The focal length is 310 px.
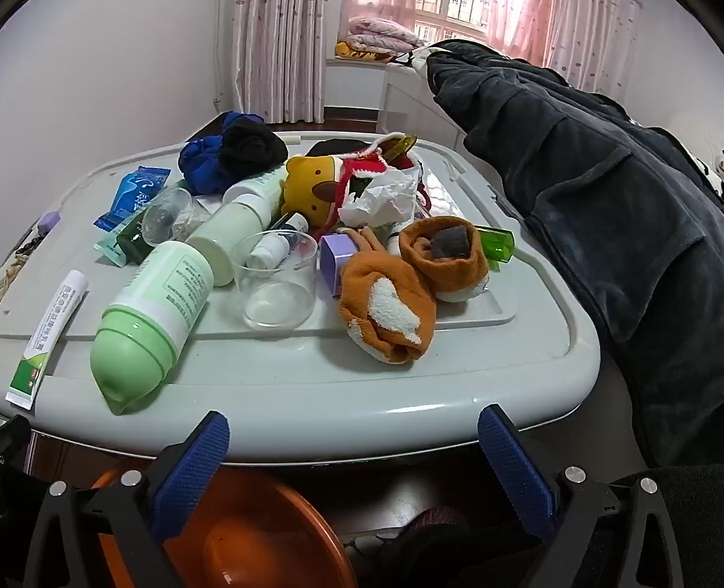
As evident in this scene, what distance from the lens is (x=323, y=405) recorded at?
0.467 ft

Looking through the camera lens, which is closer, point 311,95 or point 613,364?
point 613,364

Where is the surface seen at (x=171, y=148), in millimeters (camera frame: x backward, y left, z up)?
(-383, 300, 244)

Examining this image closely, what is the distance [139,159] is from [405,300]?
0.493 m

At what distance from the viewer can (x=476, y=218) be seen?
0.987ft

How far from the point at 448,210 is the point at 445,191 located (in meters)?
0.046

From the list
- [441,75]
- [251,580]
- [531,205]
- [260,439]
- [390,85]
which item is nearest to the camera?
[260,439]

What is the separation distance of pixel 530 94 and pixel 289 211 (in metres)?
0.368

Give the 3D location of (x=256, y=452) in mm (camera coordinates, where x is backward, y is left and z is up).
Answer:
(-127, 51, -76)

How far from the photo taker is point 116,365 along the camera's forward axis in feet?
0.326

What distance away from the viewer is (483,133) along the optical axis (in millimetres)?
401

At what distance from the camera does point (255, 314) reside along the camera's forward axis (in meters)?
0.175

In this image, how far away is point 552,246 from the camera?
247 millimetres

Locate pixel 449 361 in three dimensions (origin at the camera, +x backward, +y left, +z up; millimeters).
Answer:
(-171, -51, -39)

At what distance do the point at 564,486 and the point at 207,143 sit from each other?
33.9 centimetres

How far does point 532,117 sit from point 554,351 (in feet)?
1.014

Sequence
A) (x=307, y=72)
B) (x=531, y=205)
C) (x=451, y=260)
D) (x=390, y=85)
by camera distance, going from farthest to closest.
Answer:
1. (x=307, y=72)
2. (x=390, y=85)
3. (x=531, y=205)
4. (x=451, y=260)

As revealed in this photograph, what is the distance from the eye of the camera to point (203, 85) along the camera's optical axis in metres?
1.259

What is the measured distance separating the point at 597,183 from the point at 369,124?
6.239 ft

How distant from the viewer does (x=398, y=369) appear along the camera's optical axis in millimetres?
164

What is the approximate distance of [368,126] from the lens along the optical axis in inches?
70.34

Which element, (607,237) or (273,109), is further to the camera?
(273,109)

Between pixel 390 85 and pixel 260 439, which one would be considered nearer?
pixel 260 439
